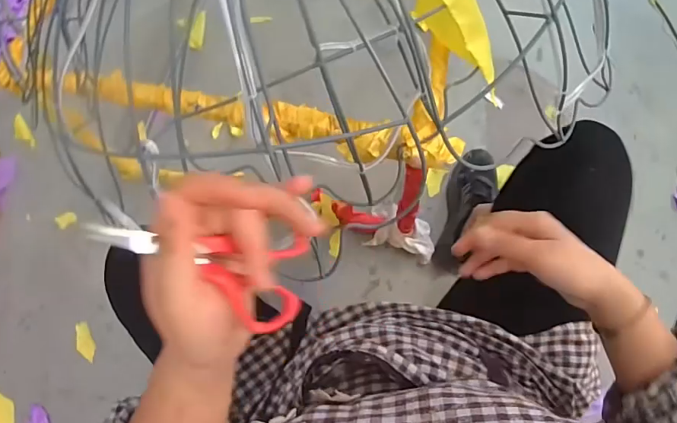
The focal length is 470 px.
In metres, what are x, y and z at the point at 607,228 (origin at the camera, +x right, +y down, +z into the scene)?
(0.330, 0.027, 0.510)

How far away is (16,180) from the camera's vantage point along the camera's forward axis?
1125 millimetres

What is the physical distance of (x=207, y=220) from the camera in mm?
251

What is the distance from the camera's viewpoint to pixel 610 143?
0.503 metres

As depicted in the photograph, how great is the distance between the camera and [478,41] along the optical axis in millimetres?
456

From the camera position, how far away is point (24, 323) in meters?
1.000

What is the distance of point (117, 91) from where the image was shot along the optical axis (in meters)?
0.567

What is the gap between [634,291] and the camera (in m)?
0.345

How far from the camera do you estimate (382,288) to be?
97.4 centimetres

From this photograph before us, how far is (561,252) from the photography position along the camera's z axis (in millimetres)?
364
